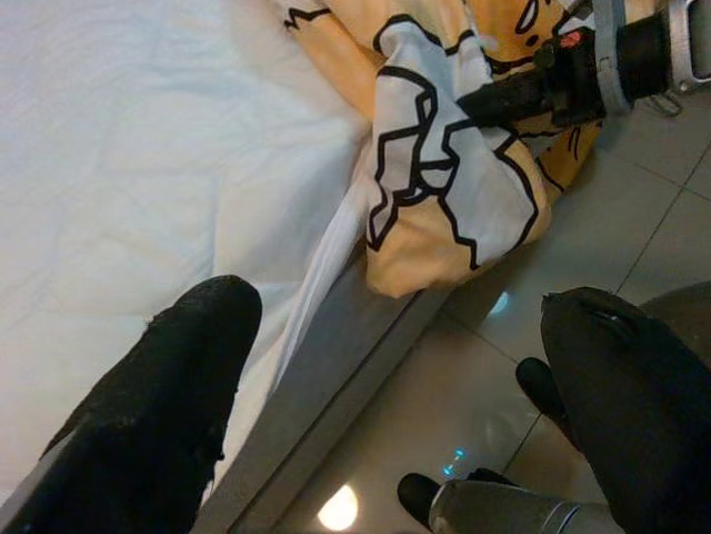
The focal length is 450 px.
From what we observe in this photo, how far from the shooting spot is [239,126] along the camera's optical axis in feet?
1.140

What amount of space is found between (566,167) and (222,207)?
0.533 meters

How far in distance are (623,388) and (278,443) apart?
1.482ft

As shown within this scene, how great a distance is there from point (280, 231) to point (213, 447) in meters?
0.261

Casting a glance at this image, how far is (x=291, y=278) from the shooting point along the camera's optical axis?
1.100 ft

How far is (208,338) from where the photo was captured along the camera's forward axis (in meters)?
0.076

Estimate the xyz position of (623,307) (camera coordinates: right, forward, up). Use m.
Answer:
(0.049, 0.084, -0.007)

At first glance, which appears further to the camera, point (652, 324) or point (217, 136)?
point (217, 136)

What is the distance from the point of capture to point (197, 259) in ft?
1.037

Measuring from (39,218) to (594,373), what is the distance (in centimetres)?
37.5

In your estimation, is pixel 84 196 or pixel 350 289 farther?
pixel 350 289

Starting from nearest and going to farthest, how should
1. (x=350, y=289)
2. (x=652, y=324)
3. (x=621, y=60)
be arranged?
(x=652, y=324) → (x=621, y=60) → (x=350, y=289)

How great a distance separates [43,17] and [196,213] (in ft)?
0.901

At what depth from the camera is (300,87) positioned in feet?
1.173

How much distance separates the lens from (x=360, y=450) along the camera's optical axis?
0.810 meters

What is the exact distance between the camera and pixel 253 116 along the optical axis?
35.0cm

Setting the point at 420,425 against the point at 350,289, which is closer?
the point at 350,289

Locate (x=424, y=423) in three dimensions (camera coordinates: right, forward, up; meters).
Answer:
(0.116, 0.819, -0.276)

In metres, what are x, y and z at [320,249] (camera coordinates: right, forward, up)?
(-0.030, 0.343, 0.015)

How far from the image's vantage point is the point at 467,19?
1.133 ft

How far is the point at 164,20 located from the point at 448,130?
0.912 feet

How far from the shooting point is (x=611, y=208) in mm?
946

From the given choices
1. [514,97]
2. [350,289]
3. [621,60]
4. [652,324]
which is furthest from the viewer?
[350,289]
